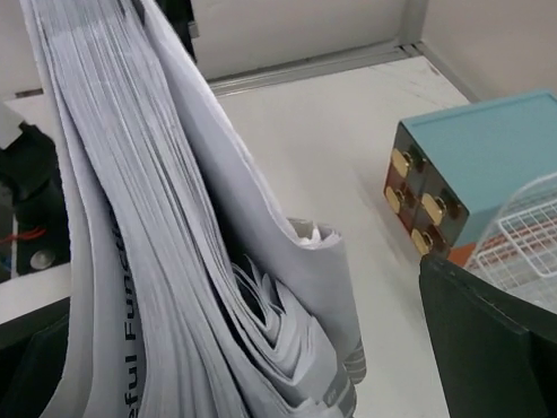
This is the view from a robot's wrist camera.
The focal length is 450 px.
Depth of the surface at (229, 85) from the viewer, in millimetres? 886 millimetres
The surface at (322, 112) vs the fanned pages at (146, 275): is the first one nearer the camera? No
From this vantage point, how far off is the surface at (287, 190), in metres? 0.682 metres
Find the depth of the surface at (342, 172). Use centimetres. 70.4 centimetres
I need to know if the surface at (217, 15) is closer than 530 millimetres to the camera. No
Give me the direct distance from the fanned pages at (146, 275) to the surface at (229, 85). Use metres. 0.841 metres
